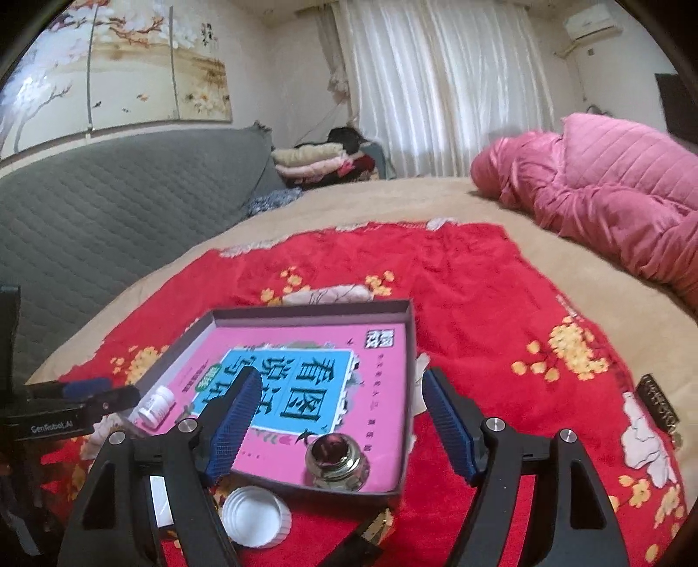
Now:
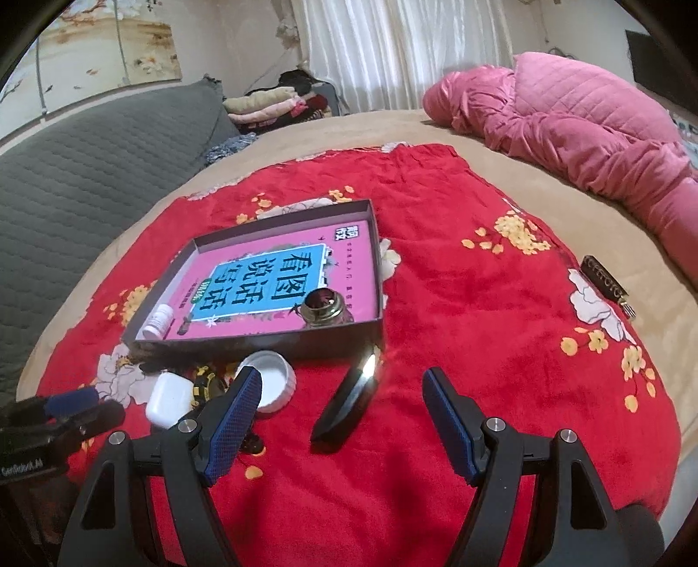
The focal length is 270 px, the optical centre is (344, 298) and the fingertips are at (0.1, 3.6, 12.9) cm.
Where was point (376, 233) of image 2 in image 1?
[413, 345]
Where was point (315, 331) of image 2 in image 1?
[319, 491]
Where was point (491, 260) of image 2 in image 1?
[543, 391]
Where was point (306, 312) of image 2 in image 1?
[311, 461]
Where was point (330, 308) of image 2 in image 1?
[341, 465]
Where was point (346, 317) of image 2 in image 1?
[360, 473]
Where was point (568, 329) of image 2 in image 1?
[612, 482]
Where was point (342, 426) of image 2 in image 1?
out of view
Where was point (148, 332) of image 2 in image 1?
[142, 415]
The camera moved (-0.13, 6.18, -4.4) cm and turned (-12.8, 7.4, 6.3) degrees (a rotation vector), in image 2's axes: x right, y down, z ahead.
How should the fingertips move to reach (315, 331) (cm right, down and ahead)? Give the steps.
Same point in image 1: (319, 491)
Lens distortion: too large to triangulate
Estimated depth ≈ 19.5 cm
Right of the camera = (x − centre x) × depth / focal length = (315 − 344) × 19.5 / 270 = -2.1 cm
Down from the camera = (y − centre y) × depth / focal length = (331 − 298) × 19.5 / 270 = 2.4 cm
Offset = (right, down, depth) − fingertips = (-2.1, 2.4, 19.5) − (0.1, 3.6, 12.9) = (-2.2, -1.2, 6.6) cm
Is that point where the fingertips would close? no
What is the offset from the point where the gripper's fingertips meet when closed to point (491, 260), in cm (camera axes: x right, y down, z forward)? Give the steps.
Same point in image 1: (543, 391)
Lens distortion: too large to triangulate
Estimated depth ≈ 26.3 cm
Right of the camera ≈ 16.2 cm
Down from the camera ≈ -4.3 cm
Offset = (right, down, depth) − fingertips = (16.2, -4.3, 26.3) − (0.1, 3.6, 12.9) = (16.1, -7.9, 13.4) cm
Is that point where the fingertips would close? no
